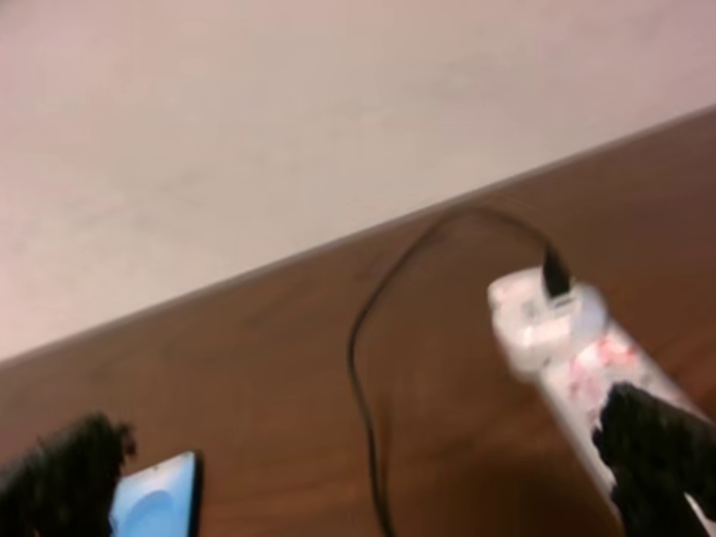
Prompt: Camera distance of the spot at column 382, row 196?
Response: around 23.0 in

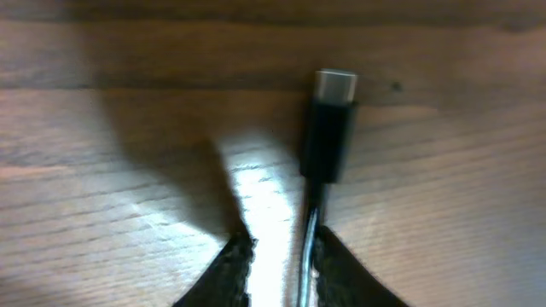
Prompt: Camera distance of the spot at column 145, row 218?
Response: around 3.2 in

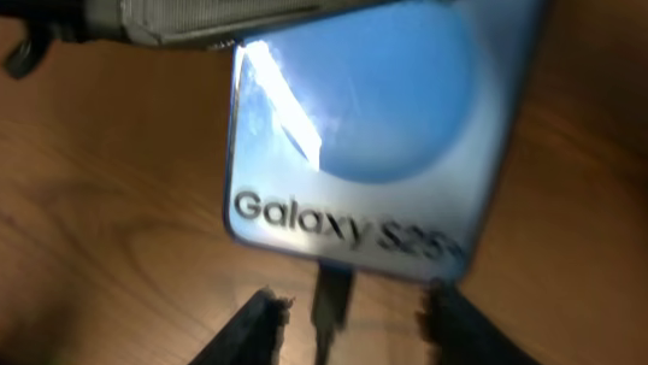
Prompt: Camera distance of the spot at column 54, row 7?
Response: around 3.3 in

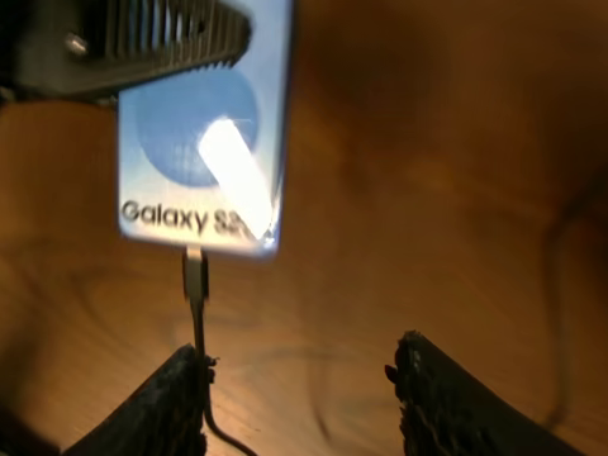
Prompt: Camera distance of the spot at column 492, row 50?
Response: around 16.6 in

